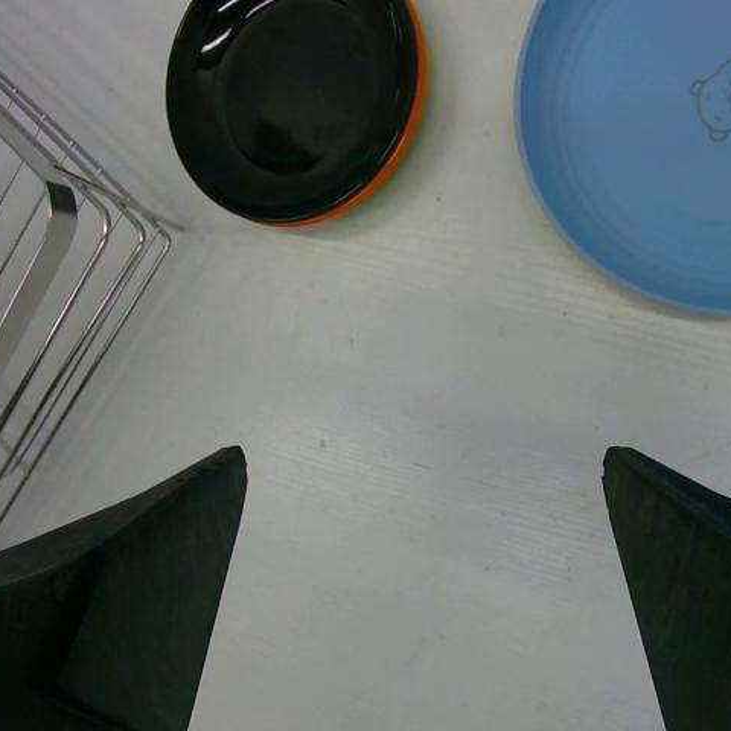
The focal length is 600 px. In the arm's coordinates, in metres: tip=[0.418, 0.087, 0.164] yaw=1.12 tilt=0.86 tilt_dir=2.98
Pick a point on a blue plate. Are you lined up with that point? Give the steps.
Blue plate: pixel (715, 145)
Spot straight below the gripper: (531, 405)
Error right in the image: about 0.087 m
Error up in the image: about 0.120 m
Image right, in the arm's axes = (cos(yaw), sin(yaw)) = (cos(1.12), sin(1.12)) = (0.436, 0.900)
Image up, in the arm's axes = (-sin(yaw), cos(yaw)) = (-0.900, 0.436)
Move = error right * image right + error up * image up = 0.087 * (0.436, 0.900) + 0.120 * (-0.900, 0.436) = (-0.070, 0.131) m
New position = tip + move = (0.418, 0.087) + (-0.070, 0.131) = (0.348, 0.218) m
Distance to move = sqrt((-0.070)^2 + 0.131^2) = 0.149 m
Lined up (within 0.02 m)? 0.149 >= 0.02, so no
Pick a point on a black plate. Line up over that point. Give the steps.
Black plate: pixel (291, 92)
Spot straight below the gripper: (531, 405)
Error right in the image: about -0.126 m
Error up in the image: about 0.173 m
Image right, in the arm's axes = (cos(yaw), sin(yaw)) = (cos(1.12), sin(1.12)) = (0.436, 0.900)
Image up, in the arm's axes = (-sin(yaw), cos(yaw)) = (-0.900, 0.436)
Move = error right * image right + error up * image up = -0.126 * (0.436, 0.900) + 0.173 * (-0.900, 0.436) = (-0.211, -0.038) m
New position = tip + move = (0.418, 0.087) + (-0.211, -0.038) = (0.207, 0.049) m
Distance to move = sqrt((-0.211)^2 + (-0.038)^2) = 0.214 m
Lined up to begin with (within 0.02 m)? 0.214 >= 0.02, so no
